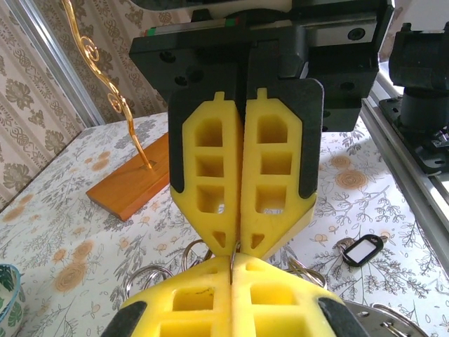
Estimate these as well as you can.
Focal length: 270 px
For a straight-on approach to the leaf-patterned bowl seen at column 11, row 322, shift the end effector 9.1 inches left and 7.9 inches down.
The axial distance from the jaws to the leaf-patterned bowl is 4.7 inches.
